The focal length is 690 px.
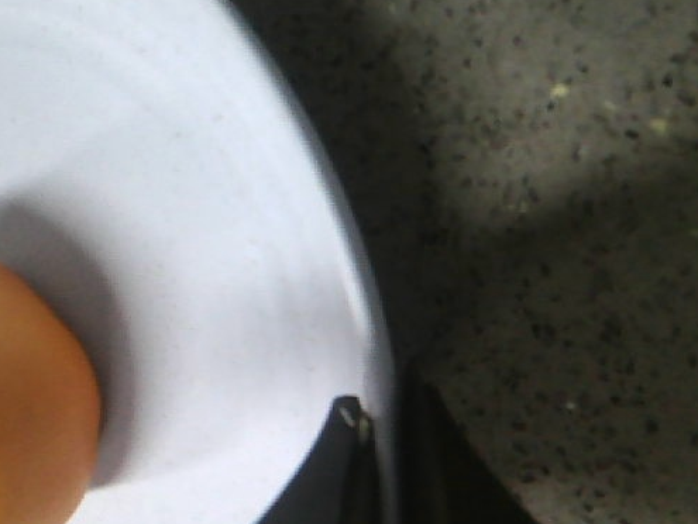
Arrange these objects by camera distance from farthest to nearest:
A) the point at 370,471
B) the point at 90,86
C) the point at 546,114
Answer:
the point at 90,86, the point at 546,114, the point at 370,471

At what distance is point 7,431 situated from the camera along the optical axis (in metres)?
0.14

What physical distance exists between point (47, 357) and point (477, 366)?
0.09m

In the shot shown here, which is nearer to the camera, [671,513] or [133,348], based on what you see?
[671,513]

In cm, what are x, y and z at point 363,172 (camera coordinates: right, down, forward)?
(0.3, -1.7, 13.4)

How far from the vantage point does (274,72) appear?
0.13 m

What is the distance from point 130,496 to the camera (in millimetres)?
164

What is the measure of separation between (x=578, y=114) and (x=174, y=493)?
0.384 ft

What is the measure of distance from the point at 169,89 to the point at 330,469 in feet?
0.27

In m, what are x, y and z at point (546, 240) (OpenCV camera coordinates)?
(0.035, -0.004, 0.121)

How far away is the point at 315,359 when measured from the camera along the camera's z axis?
5.31 inches

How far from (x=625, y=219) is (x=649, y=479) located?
4.6 centimetres

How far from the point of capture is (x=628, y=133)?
113 mm

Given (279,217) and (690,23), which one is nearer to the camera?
(690,23)

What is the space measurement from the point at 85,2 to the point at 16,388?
0.252 ft

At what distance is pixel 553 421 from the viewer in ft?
0.42

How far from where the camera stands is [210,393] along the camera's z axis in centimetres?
14.9

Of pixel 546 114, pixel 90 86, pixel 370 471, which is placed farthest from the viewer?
pixel 90 86

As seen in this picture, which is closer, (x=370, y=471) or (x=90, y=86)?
(x=370, y=471)

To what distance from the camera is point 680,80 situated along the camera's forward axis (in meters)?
0.11

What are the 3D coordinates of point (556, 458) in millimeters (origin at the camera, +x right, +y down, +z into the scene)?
(38, 36, 128)

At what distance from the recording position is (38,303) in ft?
0.51

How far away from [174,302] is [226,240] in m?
0.02
